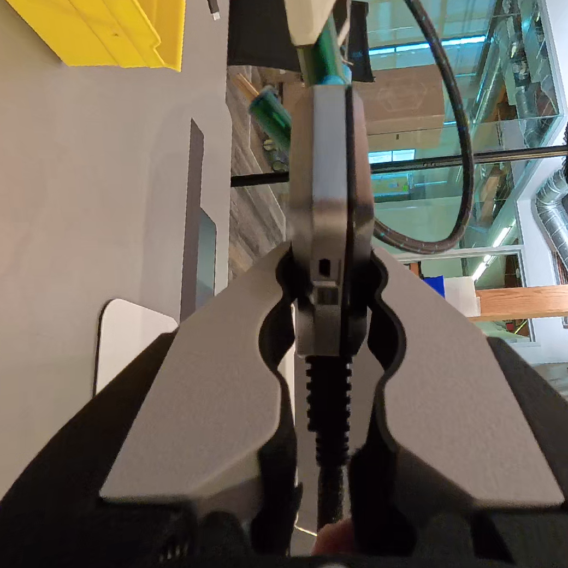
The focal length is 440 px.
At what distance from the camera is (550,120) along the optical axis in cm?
334.9

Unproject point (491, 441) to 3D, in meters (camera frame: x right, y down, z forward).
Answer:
(0.034, 0.026, 0.067)

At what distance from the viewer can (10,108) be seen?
0.363 m

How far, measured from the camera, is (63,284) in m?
0.402

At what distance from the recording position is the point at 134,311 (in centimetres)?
50.1

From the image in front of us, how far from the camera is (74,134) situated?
0.433 meters

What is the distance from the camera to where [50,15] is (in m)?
0.369

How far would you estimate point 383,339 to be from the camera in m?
0.101

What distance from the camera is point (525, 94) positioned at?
4694 millimetres

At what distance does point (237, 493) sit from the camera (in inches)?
2.68
